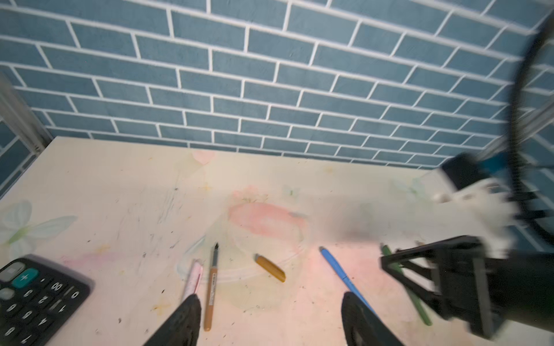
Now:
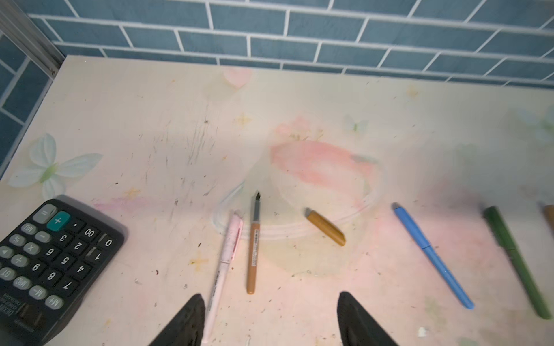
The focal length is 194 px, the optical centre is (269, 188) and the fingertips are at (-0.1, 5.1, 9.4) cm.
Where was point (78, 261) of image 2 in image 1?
[40, 315]
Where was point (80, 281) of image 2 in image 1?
[40, 333]
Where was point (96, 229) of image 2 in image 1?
[64, 283]
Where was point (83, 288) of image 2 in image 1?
[43, 340]
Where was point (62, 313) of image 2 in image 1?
out of view
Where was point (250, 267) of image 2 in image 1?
[208, 307]
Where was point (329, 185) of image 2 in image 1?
[273, 235]
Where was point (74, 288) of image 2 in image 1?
[33, 341]
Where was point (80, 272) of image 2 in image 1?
[42, 324]
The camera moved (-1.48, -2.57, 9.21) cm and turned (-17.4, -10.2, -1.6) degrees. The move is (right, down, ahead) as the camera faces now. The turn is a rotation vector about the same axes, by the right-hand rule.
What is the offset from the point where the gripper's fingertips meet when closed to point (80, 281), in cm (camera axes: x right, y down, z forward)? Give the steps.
Match in image 1: (40, 333)
Lens distortion: small, but non-square pixels can throw off triangulation
Depth ~ 22.3 cm
Right of the camera ~ -21.9 cm
Down from the camera ~ 9.8 cm
Offset = (right, down, depth) - fingertips = (-21.9, 9.8, 22.3) - (-0.1, 5.1, 9.4) = (-21.8, 4.7, 12.9) cm
If I closed now, would that point be between the fingertips? no
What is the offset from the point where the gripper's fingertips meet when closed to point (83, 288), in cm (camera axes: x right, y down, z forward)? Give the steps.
Match in image 1: (43, 340)
Lens distortion: small, but non-square pixels can throw off triangulation
Depth ~ 22.0 cm
Right of the camera ~ -21.2 cm
Down from the camera ~ 10.5 cm
Offset = (right, down, depth) - fingertips = (-21.2, 10.5, 22.0) - (-0.1, 5.1, 9.4) = (-21.1, 5.4, 12.6) cm
If I closed now, would that point be between the fingertips? no
